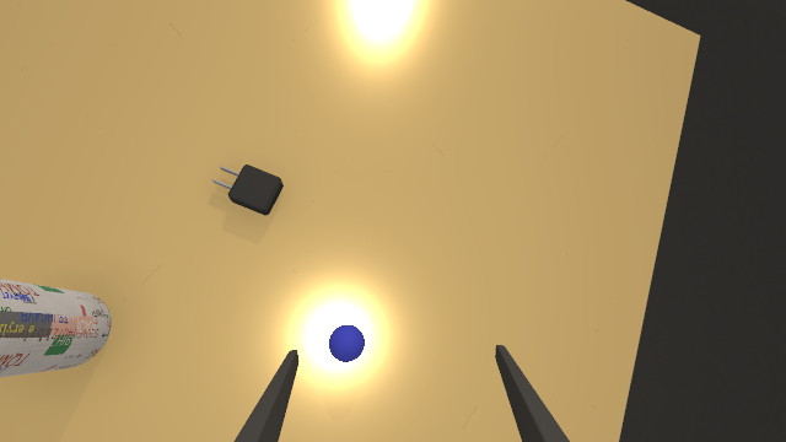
Input: How far would the fingers have to move in a straight line to touch the plug?
Output: 23.1 centimetres.
Input: does the gripper's pointing line pass within 4.5 centimetres of the ball
Write 1 for yes and 0 for no.
Output: 0
Input: Work out how much the end effector should move sideways and vertically to point at point (316, 174).
Output: 6.7 centimetres to the left and 0.3 centimetres up.
Input: Tell me how much farther the gripper must advance to line up with the ball.
Output: 13.0 centimetres.
Input: what's the forward distance to point (62, 253) from the fingertips along the tool axis
Output: 16.8 centimetres.
Input: How far is point (62, 253) laterally from where the fingertips are?
Output: 25.1 centimetres to the left.
